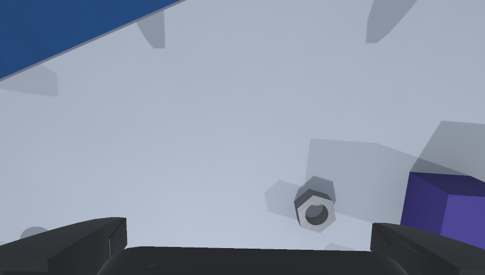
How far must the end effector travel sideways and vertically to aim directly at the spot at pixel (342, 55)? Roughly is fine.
right: 3 inches, up: 3 inches
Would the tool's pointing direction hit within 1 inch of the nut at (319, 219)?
nope
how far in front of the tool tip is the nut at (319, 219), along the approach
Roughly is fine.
4 inches
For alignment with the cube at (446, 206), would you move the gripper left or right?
right
